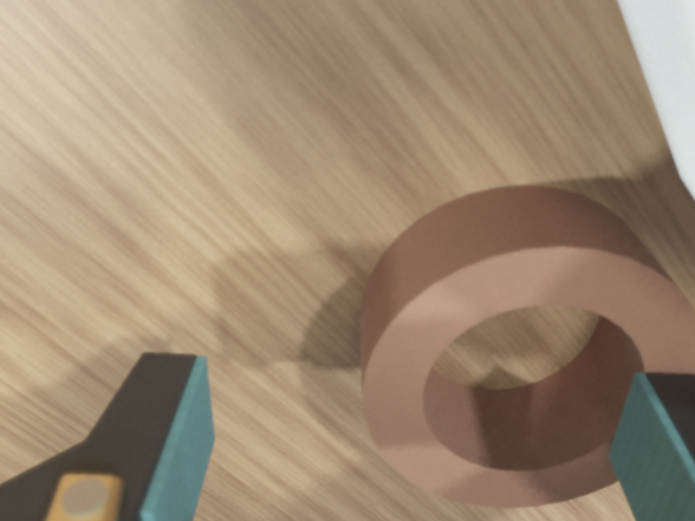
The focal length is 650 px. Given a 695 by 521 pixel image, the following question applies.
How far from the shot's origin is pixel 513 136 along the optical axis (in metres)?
0.094

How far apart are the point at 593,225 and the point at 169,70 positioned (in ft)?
0.203

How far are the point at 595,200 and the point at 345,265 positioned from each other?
40mm

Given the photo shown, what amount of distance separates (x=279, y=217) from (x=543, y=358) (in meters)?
0.053

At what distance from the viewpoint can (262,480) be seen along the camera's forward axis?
131 mm

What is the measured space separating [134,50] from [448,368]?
73 mm

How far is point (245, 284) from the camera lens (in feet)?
0.352

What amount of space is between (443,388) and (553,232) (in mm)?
40

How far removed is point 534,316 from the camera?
11.1 cm

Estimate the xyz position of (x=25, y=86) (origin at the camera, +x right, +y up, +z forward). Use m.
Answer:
(-0.045, 0.024, 0.091)

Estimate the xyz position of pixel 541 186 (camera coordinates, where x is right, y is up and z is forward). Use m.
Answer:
(0.029, 0.011, 0.098)

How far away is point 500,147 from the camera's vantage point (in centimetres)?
9.5

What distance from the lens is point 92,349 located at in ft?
0.374

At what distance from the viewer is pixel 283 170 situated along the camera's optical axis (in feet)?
0.318

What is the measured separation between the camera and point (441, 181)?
0.321 ft

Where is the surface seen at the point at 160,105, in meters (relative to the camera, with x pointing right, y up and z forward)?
(-0.026, 0.022, 0.092)

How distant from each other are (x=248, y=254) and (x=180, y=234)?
0.036 ft

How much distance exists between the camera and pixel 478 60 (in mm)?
89
